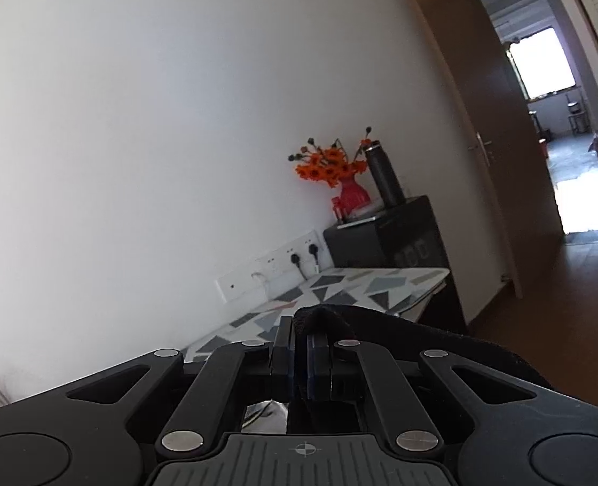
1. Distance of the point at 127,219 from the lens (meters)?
around 1.258m
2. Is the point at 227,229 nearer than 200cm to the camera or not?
yep
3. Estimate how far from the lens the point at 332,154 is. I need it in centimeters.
around 156.2cm
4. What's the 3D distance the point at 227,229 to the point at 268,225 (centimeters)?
around 16.0cm
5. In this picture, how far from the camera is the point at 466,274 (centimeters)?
around 202.2cm
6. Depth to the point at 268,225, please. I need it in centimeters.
around 149.7cm
